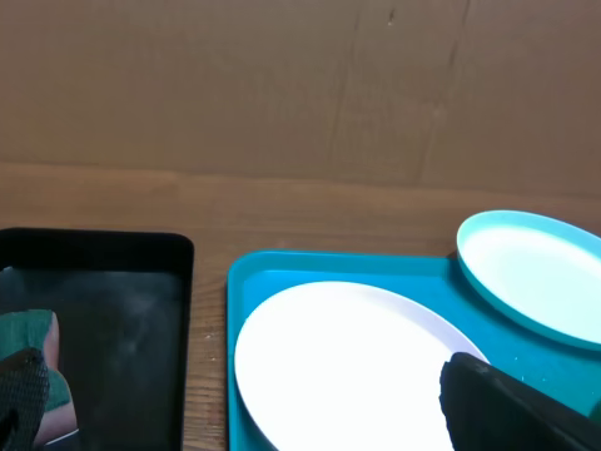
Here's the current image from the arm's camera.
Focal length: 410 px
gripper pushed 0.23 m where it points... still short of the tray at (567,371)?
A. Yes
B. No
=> B
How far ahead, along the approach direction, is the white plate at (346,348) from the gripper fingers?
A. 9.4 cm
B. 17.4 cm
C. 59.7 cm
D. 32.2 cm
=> B
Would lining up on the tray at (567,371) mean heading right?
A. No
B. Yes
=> B
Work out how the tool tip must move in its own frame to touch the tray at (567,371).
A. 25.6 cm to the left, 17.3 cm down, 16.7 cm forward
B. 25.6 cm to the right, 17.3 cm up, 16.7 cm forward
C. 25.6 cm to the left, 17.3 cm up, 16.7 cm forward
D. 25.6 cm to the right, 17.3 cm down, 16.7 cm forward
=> D
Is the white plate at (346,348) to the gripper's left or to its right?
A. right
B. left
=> A
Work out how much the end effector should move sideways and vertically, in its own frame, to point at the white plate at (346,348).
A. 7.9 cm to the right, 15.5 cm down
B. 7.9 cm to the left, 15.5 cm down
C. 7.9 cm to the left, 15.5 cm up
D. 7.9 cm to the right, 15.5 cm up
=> A
